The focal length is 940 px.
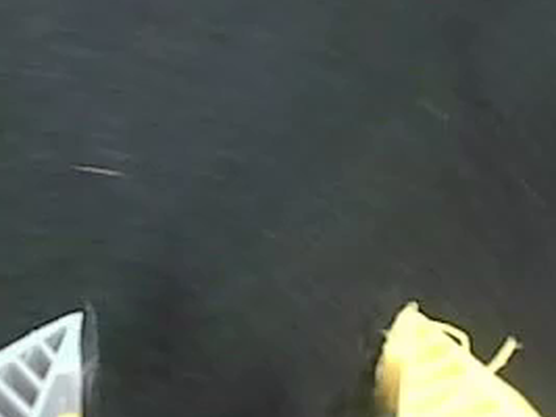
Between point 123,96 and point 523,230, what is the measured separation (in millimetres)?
74

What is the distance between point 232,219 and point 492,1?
0.184ft

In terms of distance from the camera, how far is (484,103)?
0.163m

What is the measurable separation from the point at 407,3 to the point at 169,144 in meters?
0.045

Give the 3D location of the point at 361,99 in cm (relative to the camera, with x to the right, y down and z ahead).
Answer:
(1.3, -1.8, 15.5)

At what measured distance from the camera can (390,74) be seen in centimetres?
15.6

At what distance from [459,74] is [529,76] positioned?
0.013 metres

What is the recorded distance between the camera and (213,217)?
14.9 centimetres

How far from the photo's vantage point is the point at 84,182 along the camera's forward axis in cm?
14.0

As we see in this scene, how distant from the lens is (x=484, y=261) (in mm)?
169

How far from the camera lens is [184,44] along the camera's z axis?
142 mm

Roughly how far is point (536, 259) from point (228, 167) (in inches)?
2.31

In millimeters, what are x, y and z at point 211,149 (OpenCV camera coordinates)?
(-10, -9, 147)

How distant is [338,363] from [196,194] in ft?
0.127

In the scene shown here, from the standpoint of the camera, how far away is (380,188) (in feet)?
0.523

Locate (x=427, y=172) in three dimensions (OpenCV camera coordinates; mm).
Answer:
(24, -6, 162)

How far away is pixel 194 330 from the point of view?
152 millimetres

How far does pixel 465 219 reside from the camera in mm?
166
